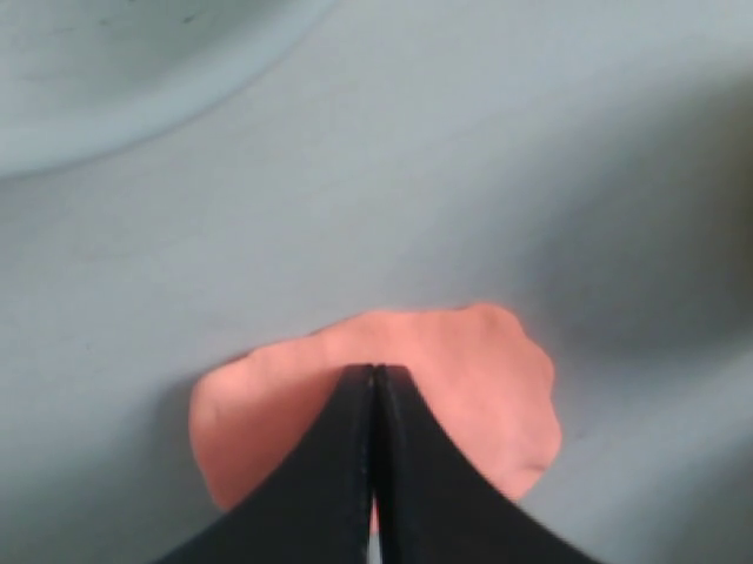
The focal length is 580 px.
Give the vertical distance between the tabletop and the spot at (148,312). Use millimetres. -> 0
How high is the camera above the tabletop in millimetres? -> 114
